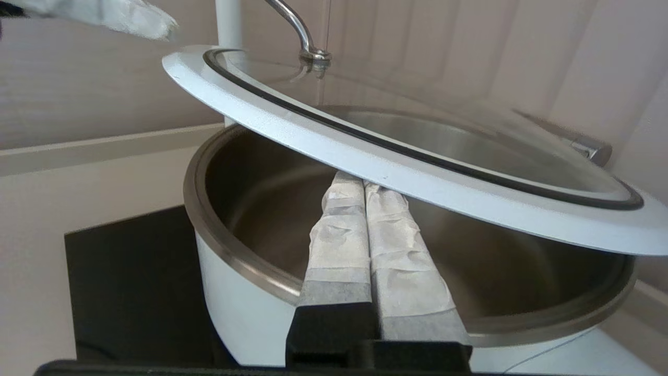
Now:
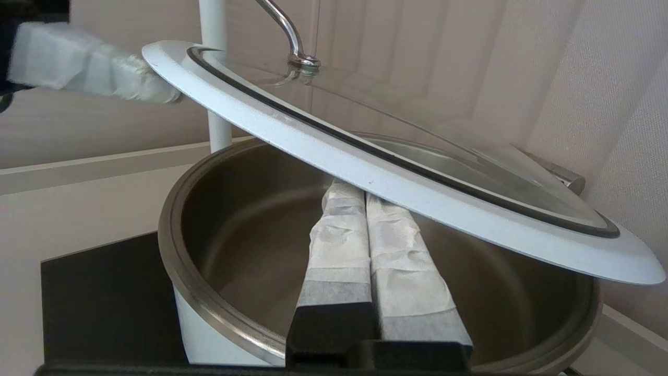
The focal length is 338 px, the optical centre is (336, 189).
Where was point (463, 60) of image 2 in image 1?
[481, 32]
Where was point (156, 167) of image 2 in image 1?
[171, 148]
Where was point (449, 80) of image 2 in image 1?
[467, 54]
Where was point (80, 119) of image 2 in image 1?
[96, 100]
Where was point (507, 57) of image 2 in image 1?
[528, 26]
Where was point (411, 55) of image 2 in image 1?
[427, 30]
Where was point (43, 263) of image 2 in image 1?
[66, 235]
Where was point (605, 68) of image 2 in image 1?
[635, 30]
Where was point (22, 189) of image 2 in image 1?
[42, 168]
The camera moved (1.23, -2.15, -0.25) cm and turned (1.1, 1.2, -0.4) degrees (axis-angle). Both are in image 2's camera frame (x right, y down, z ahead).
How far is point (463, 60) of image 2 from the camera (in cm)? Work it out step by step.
Same point in image 1: (481, 32)
Lens distortion: small
With the camera's turn undone = (481, 32) rotated by (-1.1, -1.2, 0.4) degrees = (473, 42)
Disparity in y = 42 - 60 = -18 px
Pixels from centre = 42 - 189 = -147 px
Depth = (focal length * move down - pixels from centre * move ahead) / disparity = (338 * (-2.15) - (-147) * (-0.25)) / (-18) = (-726.7 - 36.75) / (-18) = -763.45 / (-18) = 42.4 cm
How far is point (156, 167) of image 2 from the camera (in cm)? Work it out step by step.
Same point in image 1: (171, 148)
Lens distortion: small
With the camera's turn undone = (171, 148) rotated by (-1.1, -1.2, 0.4) degrees = (163, 153)
Disparity in y = 153 - 167 = -14 px
Pixels from centre = 153 - 189 = -36 px
Depth = (focal length * move down - pixels from centre * move ahead) / disparity = (338 * (-2.15) - (-36) * (-0.25)) / (-14) = (-726.7 - 9) / (-14) = -735.7 / (-14) = 52.6 cm
